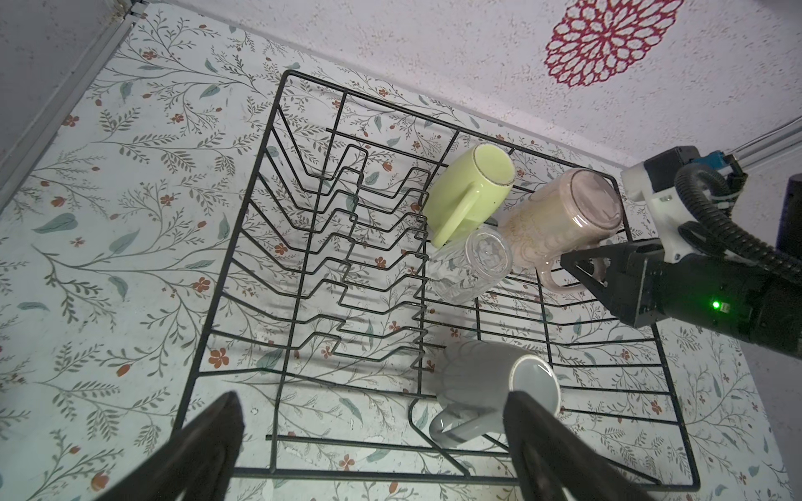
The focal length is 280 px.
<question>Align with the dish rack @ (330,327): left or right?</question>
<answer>Left for the dish rack @ (330,327).</answer>
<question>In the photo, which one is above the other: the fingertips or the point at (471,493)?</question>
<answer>In the photo, the fingertips are above the point at (471,493).</answer>
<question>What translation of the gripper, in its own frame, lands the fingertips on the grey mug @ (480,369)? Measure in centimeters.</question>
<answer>The hand-frame displacement from the fingertips to the grey mug @ (480,369) is 9.2 cm to the right, 12.4 cm down and 12.2 cm forward.</answer>
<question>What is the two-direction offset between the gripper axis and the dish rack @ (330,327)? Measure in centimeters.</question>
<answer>Shift 5.9 cm to the left and 13.3 cm down.</answer>
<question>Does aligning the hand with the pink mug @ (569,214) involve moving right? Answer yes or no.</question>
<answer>yes</answer>
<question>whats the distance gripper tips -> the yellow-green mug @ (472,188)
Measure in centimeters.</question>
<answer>The yellow-green mug @ (472,188) is 25.5 cm away.</answer>
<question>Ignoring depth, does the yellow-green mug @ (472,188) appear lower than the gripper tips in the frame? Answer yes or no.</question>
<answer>No.</answer>
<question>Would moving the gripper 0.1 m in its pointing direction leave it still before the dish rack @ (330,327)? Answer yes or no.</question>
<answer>yes</answer>
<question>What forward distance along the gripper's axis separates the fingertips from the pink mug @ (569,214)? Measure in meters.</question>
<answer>Estimated 0.223 m.</answer>
